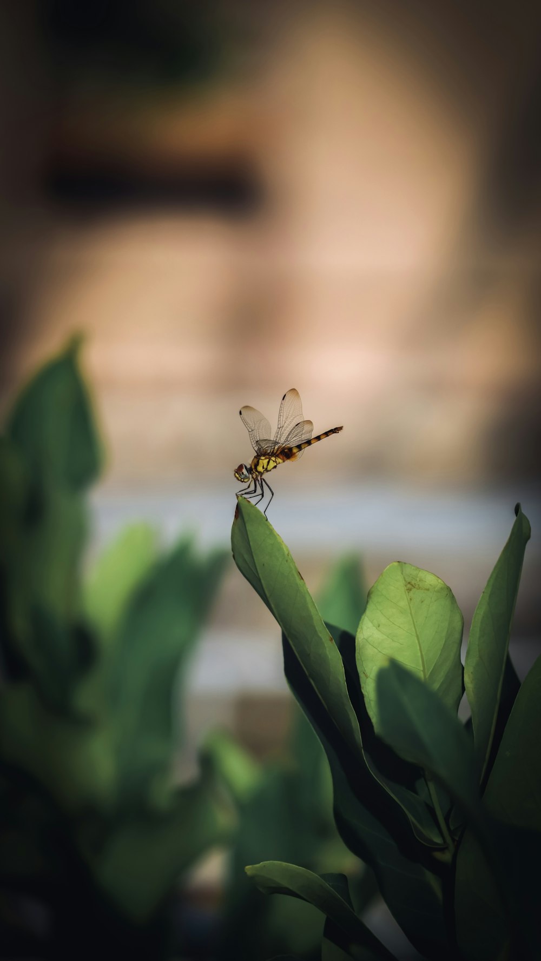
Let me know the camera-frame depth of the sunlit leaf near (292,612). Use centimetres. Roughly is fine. 30 centimetres
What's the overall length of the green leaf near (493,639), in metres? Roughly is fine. 0.09 metres
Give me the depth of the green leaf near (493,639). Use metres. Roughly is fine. 0.31 metres
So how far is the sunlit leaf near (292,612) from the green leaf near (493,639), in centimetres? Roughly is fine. 7 centimetres
